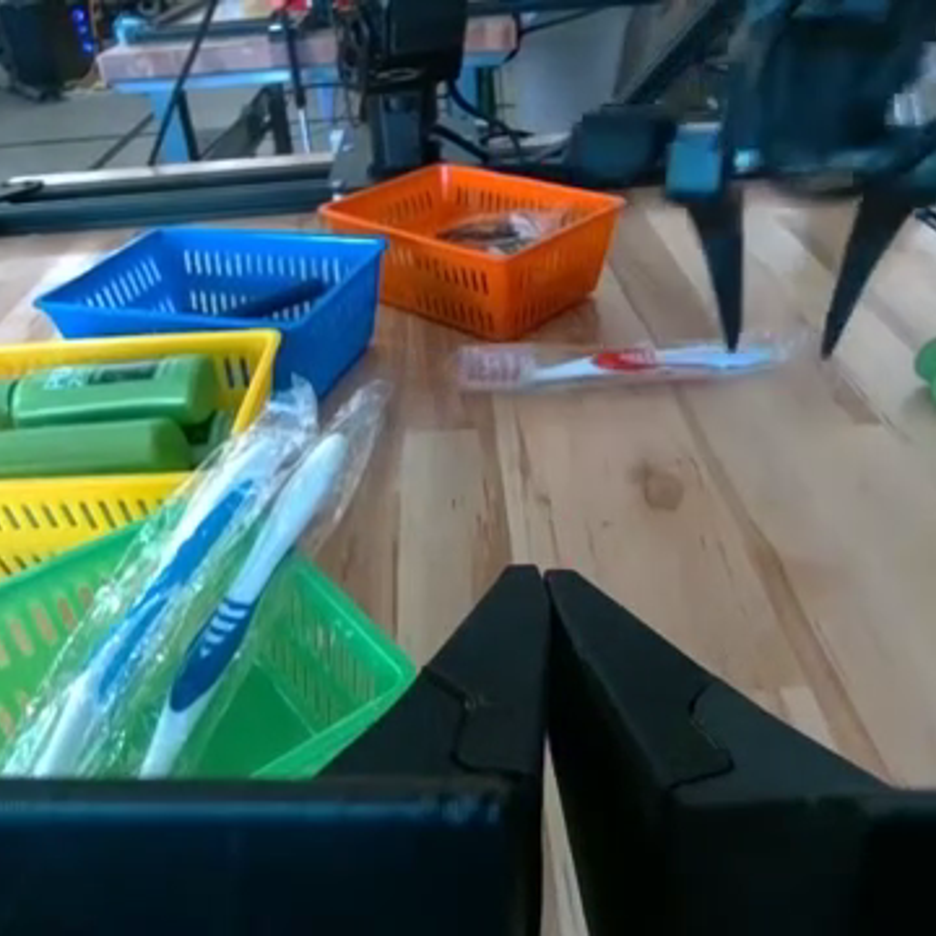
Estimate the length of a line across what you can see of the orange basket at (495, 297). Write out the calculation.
Real size ≈ 16.1 cm
Edge pixels: (326, 222), (599, 277)
Apparent size = √((599 - 326)² + (277 - 222)²) = 278 px
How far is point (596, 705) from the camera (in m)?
0.074
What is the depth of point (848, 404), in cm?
38.6
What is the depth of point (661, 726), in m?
0.065
